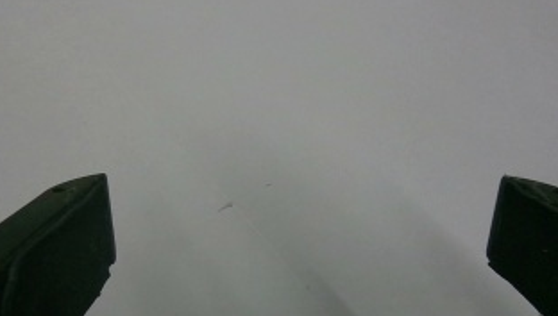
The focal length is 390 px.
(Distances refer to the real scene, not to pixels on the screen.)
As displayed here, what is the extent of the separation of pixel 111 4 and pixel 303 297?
188 mm

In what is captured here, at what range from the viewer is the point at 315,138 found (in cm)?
17.2

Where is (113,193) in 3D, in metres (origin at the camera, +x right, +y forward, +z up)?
(-0.064, 0.147, -0.014)

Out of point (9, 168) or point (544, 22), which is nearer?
point (9, 168)

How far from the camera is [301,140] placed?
17.1cm

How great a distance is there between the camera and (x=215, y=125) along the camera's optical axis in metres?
0.17

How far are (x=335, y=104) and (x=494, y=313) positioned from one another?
106 millimetres

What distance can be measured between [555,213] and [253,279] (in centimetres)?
9.0

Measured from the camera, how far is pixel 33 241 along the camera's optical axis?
2.36 inches

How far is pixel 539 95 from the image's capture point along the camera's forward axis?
0.20 meters

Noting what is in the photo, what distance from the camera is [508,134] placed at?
0.18 m

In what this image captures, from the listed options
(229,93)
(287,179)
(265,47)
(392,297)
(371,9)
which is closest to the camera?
(392,297)

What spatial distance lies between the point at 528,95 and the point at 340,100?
0.10 m

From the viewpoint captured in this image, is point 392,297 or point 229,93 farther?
point 229,93

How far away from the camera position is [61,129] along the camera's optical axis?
16.3 cm

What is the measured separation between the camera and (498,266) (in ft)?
0.30

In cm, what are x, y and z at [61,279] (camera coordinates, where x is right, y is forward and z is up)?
(-3.8, 6.6, -2.1)

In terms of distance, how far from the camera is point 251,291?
131mm

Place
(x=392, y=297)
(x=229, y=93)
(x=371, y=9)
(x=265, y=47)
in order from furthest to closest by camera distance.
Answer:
1. (x=371, y=9)
2. (x=265, y=47)
3. (x=229, y=93)
4. (x=392, y=297)

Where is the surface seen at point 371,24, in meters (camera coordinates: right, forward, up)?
(0.053, 0.226, 0.077)

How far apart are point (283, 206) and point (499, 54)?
160mm

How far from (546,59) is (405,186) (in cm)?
13.3

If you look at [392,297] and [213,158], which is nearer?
[392,297]
